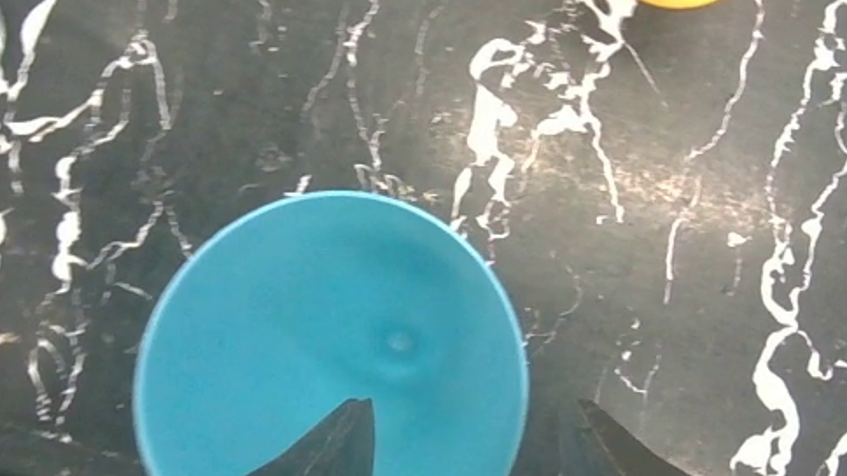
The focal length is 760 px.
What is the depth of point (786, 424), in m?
0.322
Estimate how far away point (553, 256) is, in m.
0.319
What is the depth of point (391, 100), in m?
0.316
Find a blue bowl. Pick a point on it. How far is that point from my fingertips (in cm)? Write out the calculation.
Where the fingertips would meet: at (435, 409), depth ≈ 14.9 cm
Blue bowl: at (342, 251), depth ≈ 17.2 cm
Ahead = object depth − fingertip depth = 17.2 − 14.9 = 2.3 cm
Right of the fingertips ≈ -2.2 cm
Down from the fingertips ≈ -3.3 cm
Total distance = √(ahead² + right² + down²) = √(2.3² + (-2.2)² + (-3.3)²) = 4.6 cm
